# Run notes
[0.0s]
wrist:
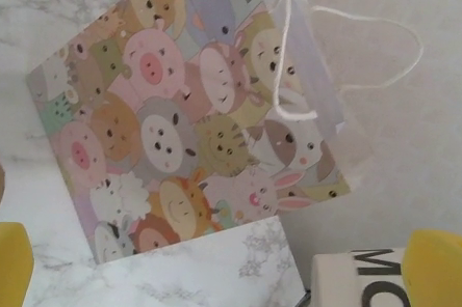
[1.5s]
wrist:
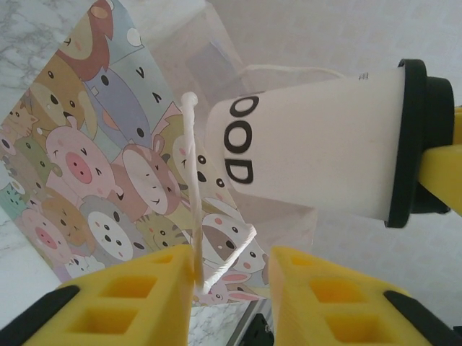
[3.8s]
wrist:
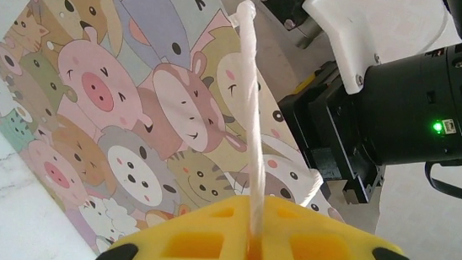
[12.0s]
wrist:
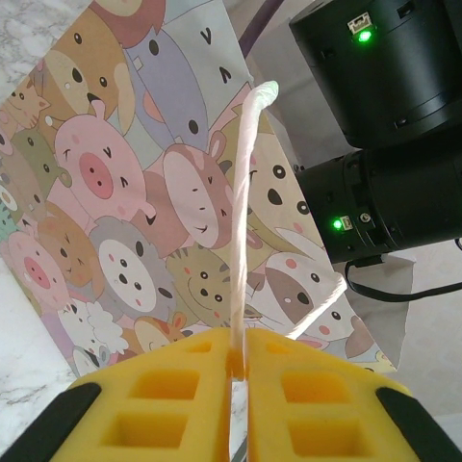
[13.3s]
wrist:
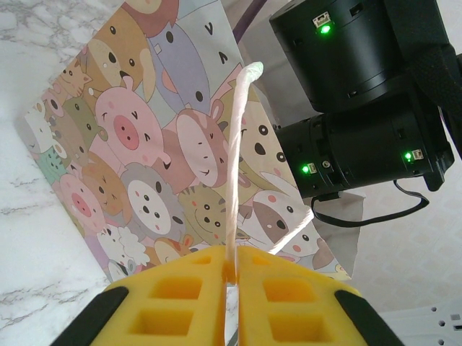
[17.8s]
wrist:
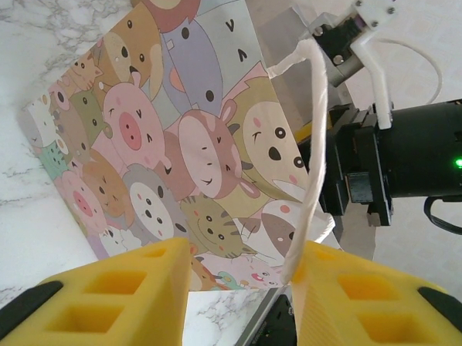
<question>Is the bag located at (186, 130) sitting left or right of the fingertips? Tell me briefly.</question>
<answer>For the bag located at (186, 130), it's left.</answer>
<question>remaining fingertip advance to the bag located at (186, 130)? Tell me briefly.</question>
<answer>Approx. 3.8 inches.</answer>
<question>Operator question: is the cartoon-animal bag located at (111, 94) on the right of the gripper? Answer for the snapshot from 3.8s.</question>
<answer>No.</answer>
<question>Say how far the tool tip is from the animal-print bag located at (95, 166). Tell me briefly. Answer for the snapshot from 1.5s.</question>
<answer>6.0 inches from the fingertips.</answer>
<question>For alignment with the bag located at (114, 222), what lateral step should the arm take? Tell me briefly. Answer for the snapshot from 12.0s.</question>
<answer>Looks like 2.8 inches left.</answer>
